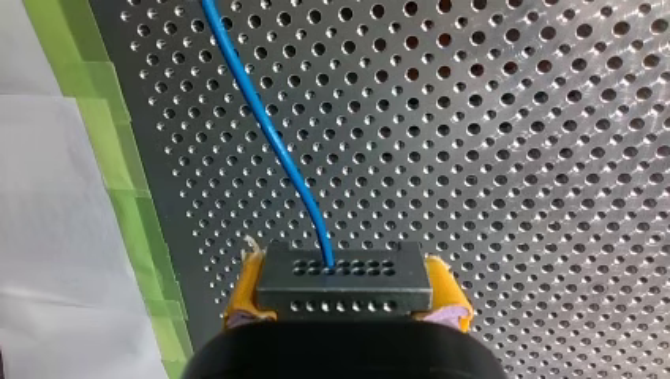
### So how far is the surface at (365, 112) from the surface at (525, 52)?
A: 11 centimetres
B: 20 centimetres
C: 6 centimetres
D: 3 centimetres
A: 11 centimetres

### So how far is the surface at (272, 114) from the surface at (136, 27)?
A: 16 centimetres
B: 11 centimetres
B: 11 centimetres

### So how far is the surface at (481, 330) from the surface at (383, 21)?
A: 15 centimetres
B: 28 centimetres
B: 28 centimetres

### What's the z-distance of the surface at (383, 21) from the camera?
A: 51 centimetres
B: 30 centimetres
B: 30 centimetres

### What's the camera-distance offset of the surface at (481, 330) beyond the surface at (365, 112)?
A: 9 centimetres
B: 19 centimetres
A: 9 centimetres

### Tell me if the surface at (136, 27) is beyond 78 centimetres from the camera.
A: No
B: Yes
A: No

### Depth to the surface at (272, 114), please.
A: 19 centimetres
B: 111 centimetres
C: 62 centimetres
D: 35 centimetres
D: 35 centimetres

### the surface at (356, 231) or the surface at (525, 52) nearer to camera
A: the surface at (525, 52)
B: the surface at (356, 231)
A: the surface at (525, 52)

